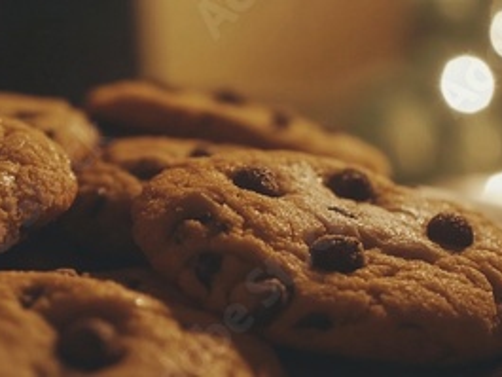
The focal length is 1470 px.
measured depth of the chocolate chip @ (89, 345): 24.3 cm
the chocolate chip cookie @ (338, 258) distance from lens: 26.6 cm
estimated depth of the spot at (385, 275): 26.8 cm
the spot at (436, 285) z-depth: 26.7 cm
